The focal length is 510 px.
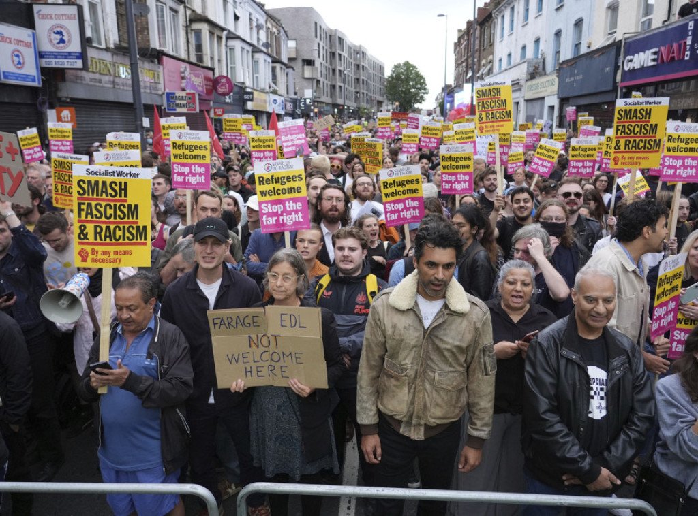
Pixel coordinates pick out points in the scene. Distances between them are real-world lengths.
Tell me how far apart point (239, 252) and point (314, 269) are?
0.89 meters

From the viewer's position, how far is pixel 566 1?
25.1 meters

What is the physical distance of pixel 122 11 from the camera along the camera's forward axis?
2033 cm

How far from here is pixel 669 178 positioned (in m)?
5.93

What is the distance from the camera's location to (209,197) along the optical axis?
546 cm

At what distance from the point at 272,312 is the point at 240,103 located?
37.1 m

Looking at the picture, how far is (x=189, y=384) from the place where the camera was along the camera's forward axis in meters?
3.18

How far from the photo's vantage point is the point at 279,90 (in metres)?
48.7

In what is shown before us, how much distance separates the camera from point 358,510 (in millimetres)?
3852

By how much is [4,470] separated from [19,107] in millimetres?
14201

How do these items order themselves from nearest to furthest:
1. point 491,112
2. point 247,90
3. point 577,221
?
point 577,221, point 491,112, point 247,90

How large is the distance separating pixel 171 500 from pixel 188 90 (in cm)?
2657

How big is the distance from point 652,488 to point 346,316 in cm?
211

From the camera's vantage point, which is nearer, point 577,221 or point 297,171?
point 297,171

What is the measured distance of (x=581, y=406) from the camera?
8.95ft

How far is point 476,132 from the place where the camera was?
43.3ft

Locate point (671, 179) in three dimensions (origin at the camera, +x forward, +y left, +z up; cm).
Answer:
(591, -373, 91)

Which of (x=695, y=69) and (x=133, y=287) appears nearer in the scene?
(x=133, y=287)

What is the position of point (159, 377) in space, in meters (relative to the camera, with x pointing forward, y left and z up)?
(3.13, 1.16, -0.73)

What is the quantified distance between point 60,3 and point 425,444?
16.3m

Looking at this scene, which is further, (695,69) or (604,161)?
(695,69)

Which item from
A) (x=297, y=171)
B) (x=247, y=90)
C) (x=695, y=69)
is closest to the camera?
(x=297, y=171)

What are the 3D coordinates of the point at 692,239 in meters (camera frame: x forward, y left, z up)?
(3.96, -2.66, 0.15)
